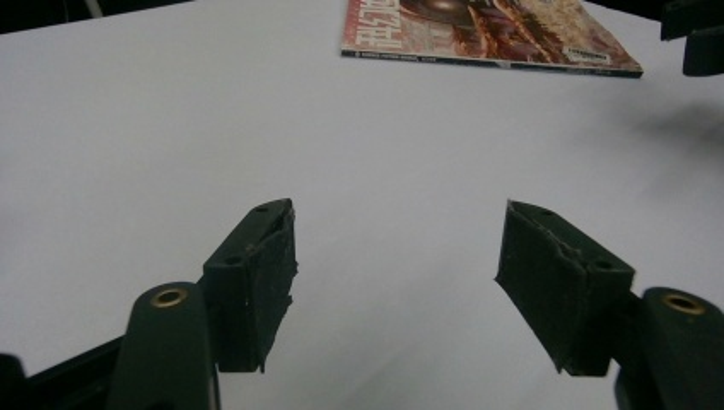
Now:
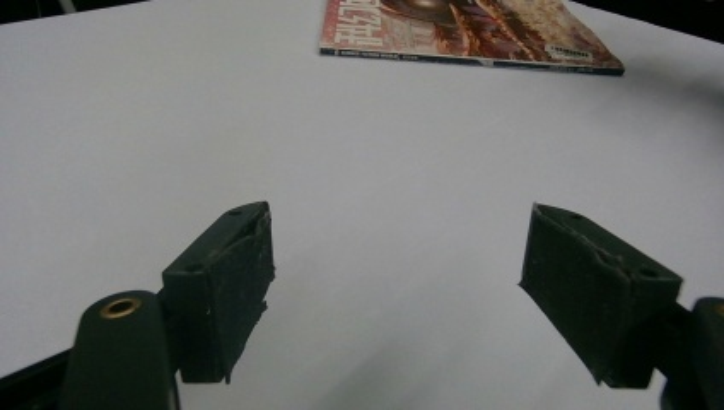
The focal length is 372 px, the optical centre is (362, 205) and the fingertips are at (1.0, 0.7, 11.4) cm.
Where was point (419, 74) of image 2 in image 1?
[436, 76]
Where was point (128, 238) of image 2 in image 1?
[161, 232]
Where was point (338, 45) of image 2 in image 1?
[359, 47]
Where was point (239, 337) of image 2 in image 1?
[270, 329]
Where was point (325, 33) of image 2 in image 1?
[346, 35]
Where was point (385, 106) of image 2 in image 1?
[403, 107]
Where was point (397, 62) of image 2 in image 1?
[415, 64]
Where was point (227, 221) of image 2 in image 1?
[256, 217]
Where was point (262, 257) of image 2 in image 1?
[287, 252]
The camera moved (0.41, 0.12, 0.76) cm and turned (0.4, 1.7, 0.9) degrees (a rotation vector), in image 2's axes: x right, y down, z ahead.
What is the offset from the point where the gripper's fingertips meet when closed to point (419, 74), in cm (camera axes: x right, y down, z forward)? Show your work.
In image 1: (436, 76)
Lens distortion: small
With the camera's turn undone = (436, 76) rotated by (-0.4, -1.7, -0.9) degrees = (422, 79)
Disparity in y = 79 - 74 = 5 px, too small to triangulate
Estimated depth: about 29.4 cm
Right of the camera = (x - centre x) * depth / focal length = (419 - 362) * 29.4 / 372 = 4.5 cm
Down from the camera = (y - centre y) * depth / focal length = (74 - 205) * 29.4 / 372 = -10.4 cm
From the fingertips = (right, down, depth) - fingertips = (4.5, -10.4, 29.4) - (1.0, 0.7, 11.4) = (3.5, -11.1, 18.0) cm
Between the fingers? no
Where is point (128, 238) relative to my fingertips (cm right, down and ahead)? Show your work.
In image 1: (161, 232)
Lens distortion: small
With the camera's turn undone = (161, 232) rotated by (-0.4, -1.7, -0.9) degrees = (147, 238)
Disparity in x = 147 - 128 = 19 px
Pixels from centre = 147 - 362 = -215 px
Depth = (focal length * move right - pixels from centre * move ahead) / disparity = (372 * 0.41 - (-215) * 0.76) / 19 = (152.52 - (-163.4)) / 19 = 315.92 / 19 = 16.6 cm
Right of the camera = (x - centre x) * depth / focal length = (128 - 362) * 16.6 / 372 = -10.4 cm
Down from the camera = (y - centre y) * depth / focal length = (238 - 205) * 16.6 / 372 = 1.5 cm
From the fingertips = (right, down, depth) - fingertips = (-10.4, 1.5, 16.6) - (1.0, 0.7, 11.4) = (-11.4, 0.8, 5.2) cm
Between the fingers? no
